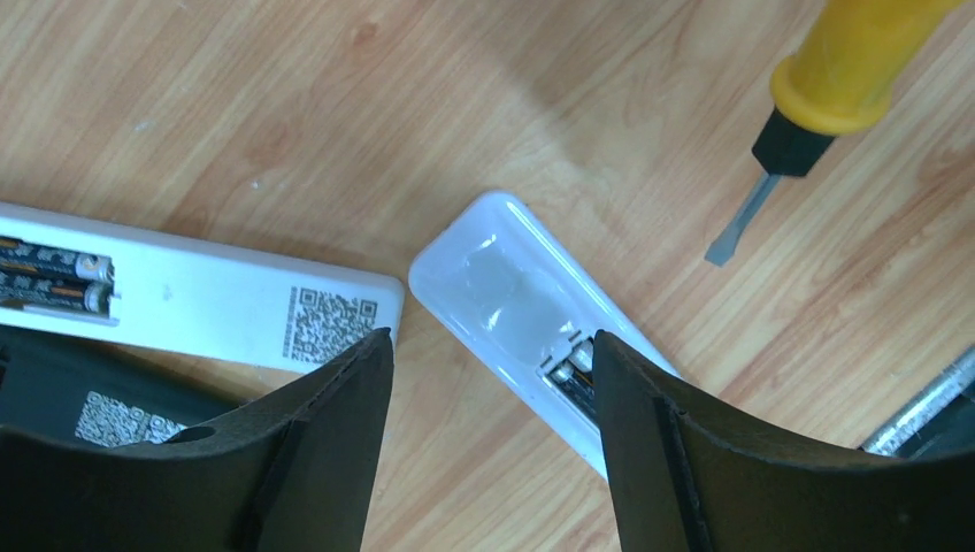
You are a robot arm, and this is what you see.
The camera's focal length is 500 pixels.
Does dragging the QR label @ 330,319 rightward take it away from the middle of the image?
no

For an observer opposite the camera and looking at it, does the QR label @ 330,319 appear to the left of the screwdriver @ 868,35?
no

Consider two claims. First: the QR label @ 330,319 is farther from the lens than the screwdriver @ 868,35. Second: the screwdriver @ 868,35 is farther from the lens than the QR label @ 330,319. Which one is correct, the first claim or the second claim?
the first claim

